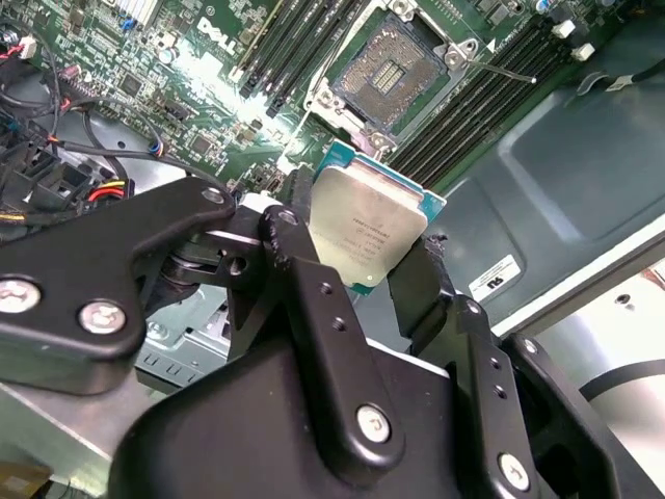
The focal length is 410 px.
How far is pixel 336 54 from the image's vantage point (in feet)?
0.819

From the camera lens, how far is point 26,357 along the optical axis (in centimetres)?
5.4

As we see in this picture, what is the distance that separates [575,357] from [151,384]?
1.176ft

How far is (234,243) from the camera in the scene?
0.104m

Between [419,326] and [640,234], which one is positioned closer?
[419,326]

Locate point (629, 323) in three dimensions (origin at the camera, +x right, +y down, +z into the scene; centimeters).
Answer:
(25.3, 6.5, 34.5)

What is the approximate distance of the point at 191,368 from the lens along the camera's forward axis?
32.2cm

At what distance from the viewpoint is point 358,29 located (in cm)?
25.2

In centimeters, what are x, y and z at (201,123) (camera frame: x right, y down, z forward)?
(-9.2, -8.8, 29.1)

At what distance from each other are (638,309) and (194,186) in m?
0.399

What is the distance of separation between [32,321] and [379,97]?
0.843ft

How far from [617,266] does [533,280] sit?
3.8cm

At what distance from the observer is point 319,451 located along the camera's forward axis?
0.202 feet

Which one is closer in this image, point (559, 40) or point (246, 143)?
point (559, 40)

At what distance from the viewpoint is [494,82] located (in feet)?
0.881

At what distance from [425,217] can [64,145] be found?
0.843ft

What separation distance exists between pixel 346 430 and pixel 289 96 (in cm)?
25.6

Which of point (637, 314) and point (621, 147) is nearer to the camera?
point (621, 147)

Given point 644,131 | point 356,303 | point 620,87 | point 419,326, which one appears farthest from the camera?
point 356,303

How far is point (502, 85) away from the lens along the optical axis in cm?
26.9

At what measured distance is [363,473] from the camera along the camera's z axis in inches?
2.27

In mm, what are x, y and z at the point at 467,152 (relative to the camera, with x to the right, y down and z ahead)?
(98, -68, 295)

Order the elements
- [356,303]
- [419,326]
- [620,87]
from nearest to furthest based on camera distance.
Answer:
[419,326] < [620,87] < [356,303]
